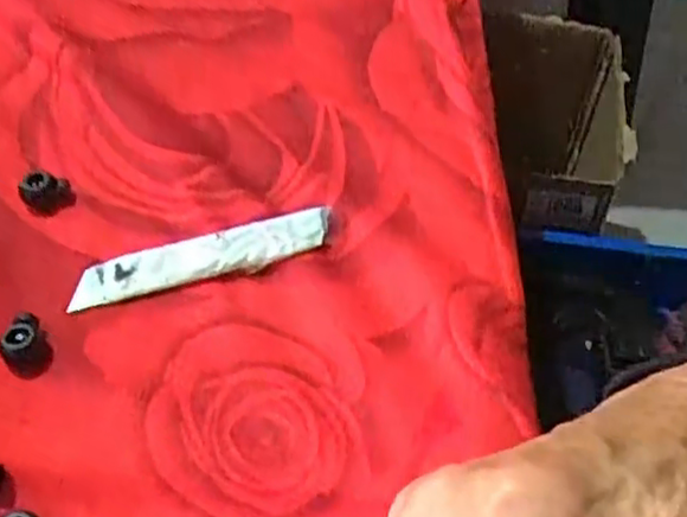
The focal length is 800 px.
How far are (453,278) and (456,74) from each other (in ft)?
0.390

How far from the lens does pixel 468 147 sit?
36.1 cm

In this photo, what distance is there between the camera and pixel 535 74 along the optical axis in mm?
821

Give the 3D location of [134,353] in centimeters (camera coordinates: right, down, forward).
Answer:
(-7.5, 3.4, 28.7)

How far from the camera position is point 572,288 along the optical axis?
0.684m

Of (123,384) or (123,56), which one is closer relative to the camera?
(123,384)

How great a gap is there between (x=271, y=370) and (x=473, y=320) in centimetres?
7.8

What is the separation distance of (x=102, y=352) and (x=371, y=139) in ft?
0.501

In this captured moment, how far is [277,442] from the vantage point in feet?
0.884

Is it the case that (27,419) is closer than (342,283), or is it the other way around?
(27,419)

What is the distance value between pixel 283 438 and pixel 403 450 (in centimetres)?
4.1

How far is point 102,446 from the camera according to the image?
0.269 m

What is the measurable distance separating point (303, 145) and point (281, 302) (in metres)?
0.085

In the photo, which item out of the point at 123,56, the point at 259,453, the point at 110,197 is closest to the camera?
the point at 259,453

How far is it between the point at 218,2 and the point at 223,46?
4.7cm

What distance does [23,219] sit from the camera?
0.324 m

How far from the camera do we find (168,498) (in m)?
0.261

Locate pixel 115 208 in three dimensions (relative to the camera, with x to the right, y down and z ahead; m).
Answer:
(-0.095, -0.021, 0.335)

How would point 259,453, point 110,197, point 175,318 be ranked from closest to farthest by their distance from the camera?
point 259,453 < point 175,318 < point 110,197

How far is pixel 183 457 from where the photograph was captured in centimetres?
26.4

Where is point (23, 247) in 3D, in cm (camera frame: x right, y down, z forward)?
(-12.7, -0.4, 31.7)

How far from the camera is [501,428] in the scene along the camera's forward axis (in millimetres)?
277

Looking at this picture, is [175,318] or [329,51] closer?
[175,318]
